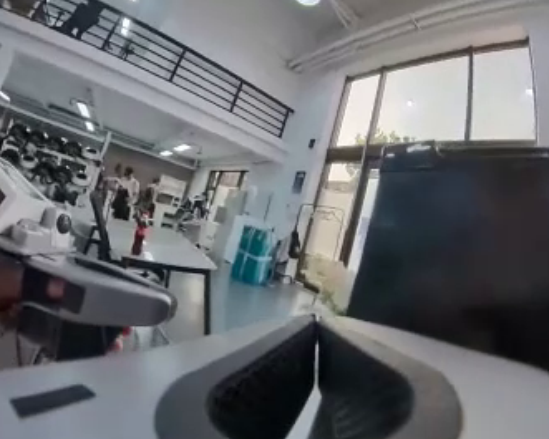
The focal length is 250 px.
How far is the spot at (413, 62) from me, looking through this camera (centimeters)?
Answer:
360.8 centimeters
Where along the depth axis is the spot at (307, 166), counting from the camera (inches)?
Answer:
193.7 inches
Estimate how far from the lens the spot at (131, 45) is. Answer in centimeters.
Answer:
382.4 centimeters
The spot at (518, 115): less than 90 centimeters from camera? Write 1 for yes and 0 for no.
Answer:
0
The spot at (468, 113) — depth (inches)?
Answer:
107.5 inches
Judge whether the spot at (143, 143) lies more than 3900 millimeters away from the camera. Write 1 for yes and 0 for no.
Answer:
1
